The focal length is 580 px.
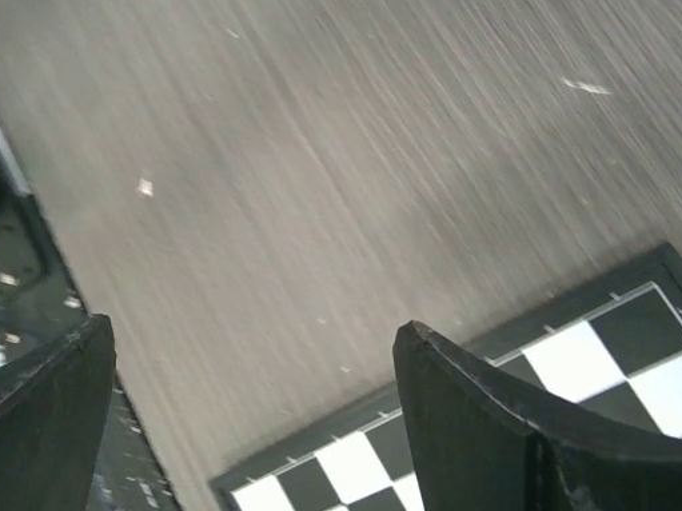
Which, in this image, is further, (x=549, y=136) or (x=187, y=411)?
(x=187, y=411)

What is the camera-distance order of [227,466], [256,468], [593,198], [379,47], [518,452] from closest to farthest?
[518,452], [593,198], [379,47], [256,468], [227,466]

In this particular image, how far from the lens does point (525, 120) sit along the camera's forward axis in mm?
338

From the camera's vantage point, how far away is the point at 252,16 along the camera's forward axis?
15.13 inches

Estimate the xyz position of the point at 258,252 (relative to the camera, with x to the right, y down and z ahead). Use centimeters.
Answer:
(-5.8, -0.2, 39.4)

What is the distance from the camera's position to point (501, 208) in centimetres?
34.5

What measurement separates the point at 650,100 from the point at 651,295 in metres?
0.101

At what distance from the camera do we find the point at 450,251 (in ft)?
1.165

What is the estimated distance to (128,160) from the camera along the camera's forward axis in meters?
0.423

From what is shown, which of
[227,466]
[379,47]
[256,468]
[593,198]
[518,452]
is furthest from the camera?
[227,466]

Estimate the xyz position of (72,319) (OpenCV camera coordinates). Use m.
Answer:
(-0.220, 0.053, 0.449)

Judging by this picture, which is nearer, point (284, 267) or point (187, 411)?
point (284, 267)

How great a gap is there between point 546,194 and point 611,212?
3.4 centimetres

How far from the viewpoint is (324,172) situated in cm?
37.6

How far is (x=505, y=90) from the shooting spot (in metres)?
0.341

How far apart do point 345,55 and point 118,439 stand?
33.6 centimetres

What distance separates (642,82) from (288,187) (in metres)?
0.205

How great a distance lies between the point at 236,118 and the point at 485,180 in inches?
6.63

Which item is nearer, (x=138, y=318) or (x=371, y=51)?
(x=371, y=51)

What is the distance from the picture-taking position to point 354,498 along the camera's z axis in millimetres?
362

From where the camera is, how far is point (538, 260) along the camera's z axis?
34.1 cm

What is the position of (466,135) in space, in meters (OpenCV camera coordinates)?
(0.071, -0.070, 0.348)

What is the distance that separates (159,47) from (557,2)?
0.855 feet
